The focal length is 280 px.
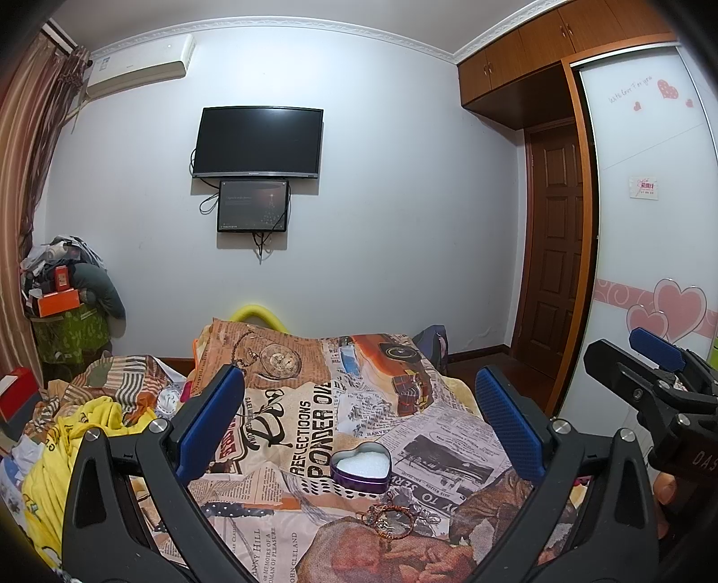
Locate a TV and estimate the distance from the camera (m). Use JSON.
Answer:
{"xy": [258, 142], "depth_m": 1.296}

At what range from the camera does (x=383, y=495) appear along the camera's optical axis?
32.7cm

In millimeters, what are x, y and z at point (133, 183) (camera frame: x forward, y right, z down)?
(1136, -1352, -630)

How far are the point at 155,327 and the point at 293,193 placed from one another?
3.875ft

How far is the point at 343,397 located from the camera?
0.579 m

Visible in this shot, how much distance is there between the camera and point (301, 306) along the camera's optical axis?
161.3 centimetres

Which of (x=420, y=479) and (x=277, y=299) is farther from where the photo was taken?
(x=277, y=299)

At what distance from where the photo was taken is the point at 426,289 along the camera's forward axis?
1856mm

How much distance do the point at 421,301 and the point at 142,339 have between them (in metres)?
1.887

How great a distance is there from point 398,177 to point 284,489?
1.712 meters

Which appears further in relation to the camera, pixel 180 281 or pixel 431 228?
pixel 431 228

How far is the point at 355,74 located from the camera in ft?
4.682

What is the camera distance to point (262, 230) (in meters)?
1.403

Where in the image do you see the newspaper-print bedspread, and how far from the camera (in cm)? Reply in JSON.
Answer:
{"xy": [314, 413], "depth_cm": 52.1}

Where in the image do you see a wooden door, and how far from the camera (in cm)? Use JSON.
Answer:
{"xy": [557, 251], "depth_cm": 167.6}

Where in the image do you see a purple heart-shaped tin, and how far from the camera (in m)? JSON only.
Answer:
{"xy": [360, 467], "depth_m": 0.370}

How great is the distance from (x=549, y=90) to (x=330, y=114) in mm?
1420

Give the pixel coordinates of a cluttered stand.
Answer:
(67, 314)

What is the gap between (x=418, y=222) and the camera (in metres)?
1.747

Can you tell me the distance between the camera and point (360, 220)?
1.629 metres

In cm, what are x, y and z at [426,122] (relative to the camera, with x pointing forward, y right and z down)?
(163.5, 45.6, -115.7)

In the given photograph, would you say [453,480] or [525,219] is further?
[525,219]
